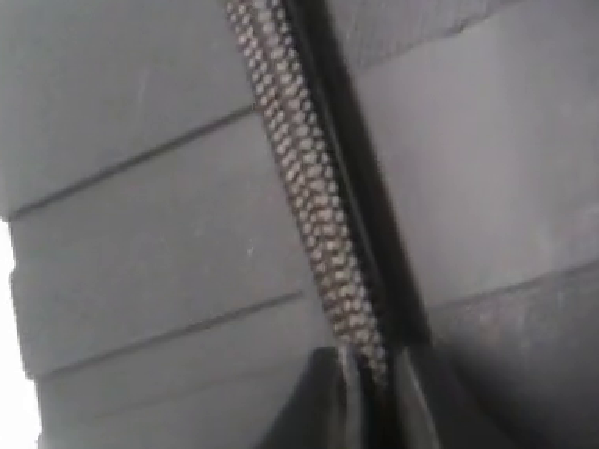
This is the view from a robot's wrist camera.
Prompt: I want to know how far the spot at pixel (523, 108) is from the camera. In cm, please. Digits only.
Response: 12.0

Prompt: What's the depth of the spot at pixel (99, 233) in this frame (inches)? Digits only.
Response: 6.7

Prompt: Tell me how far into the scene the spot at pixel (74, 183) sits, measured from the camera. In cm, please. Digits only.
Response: 17.4

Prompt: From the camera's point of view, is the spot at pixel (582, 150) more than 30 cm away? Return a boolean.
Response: false

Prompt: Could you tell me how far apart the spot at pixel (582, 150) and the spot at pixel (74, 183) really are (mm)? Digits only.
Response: 109

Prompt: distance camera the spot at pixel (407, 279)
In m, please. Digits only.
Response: 0.131

